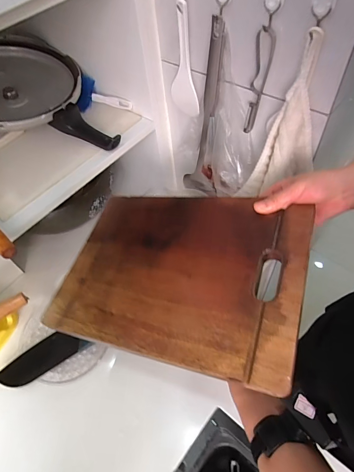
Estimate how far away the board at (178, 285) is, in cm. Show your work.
Opposite edges: (42, 318), (301, 316)
Real span ≈ 37.4 cm
Span in the image = sqrt((301 - 42)^2 + (318 - 316)^2) = 259 px
Focal length ≈ 310 px
Depth = focal length * real span / span in the image = 310 * 37.4 / 259 = 44.8 cm
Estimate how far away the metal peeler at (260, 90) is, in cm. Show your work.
Opposite edges: (265, 26), (250, 131)
Real span ≈ 16.4 cm
Span in the image = sqrt((265 - 250)^2 + (131 - 26)^2) = 106 px
Depth = focal length * real span / span in the image = 310 * 16.4 / 106 = 48.0 cm
